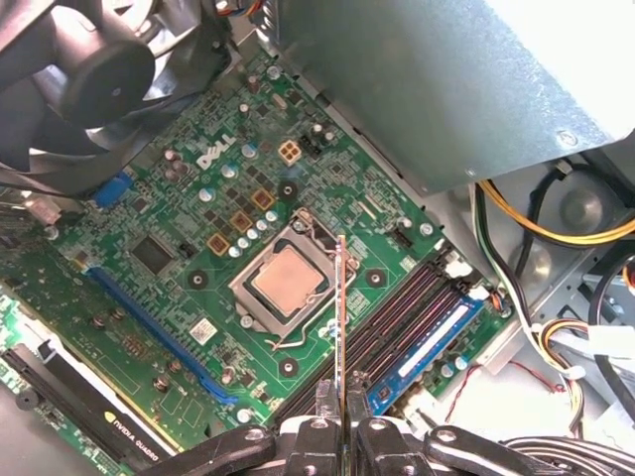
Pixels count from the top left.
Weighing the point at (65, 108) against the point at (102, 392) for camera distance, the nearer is the point at (65, 108).
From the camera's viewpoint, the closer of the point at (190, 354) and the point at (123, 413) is the point at (123, 413).
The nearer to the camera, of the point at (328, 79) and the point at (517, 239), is the point at (328, 79).
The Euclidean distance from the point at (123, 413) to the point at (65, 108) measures 12.0 cm.
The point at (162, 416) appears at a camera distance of 17.0 cm.
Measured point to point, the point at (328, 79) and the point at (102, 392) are 19.2 cm apart.
